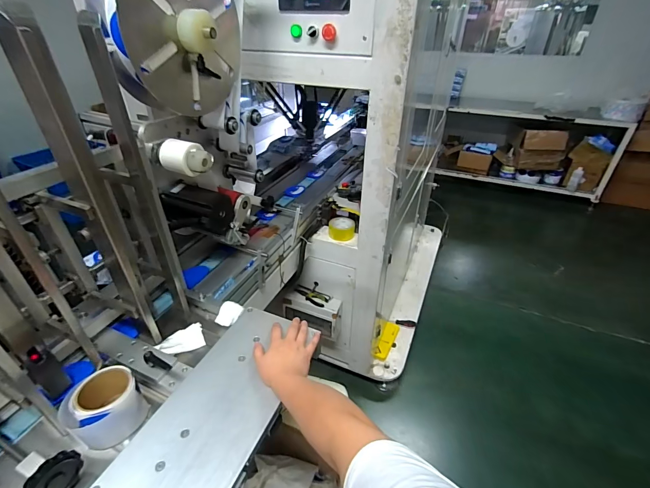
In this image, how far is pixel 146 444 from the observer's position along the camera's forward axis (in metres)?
0.503

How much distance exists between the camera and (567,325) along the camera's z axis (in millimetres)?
1792

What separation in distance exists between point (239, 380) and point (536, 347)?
6.183ft

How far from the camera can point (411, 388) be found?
60.90 inches

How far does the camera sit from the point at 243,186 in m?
1.036

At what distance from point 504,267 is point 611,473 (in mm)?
1215

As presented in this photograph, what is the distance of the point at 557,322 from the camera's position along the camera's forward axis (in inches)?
71.42

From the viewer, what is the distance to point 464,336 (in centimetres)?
177.9

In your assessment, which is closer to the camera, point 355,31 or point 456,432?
point 355,31

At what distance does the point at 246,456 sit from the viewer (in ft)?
1.588

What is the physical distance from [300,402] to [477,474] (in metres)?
1.277

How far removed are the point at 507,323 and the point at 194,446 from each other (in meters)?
1.861

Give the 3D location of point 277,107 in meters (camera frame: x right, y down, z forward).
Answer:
(-0.222, -0.637, 1.534)

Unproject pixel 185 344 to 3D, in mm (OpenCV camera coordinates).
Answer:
(-295, 212, 694)

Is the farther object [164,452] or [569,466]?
[569,466]

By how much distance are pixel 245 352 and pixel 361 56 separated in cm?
76.4

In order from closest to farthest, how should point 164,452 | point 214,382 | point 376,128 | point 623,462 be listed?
point 164,452 < point 214,382 < point 376,128 < point 623,462

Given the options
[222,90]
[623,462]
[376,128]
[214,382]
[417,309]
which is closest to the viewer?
[214,382]

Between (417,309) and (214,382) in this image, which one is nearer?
(214,382)

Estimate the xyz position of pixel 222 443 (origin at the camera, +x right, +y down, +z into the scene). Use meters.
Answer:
(-0.155, 0.303, 0.500)

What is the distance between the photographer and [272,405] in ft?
1.781

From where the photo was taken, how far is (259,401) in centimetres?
55.1

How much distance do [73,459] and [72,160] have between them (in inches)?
17.05
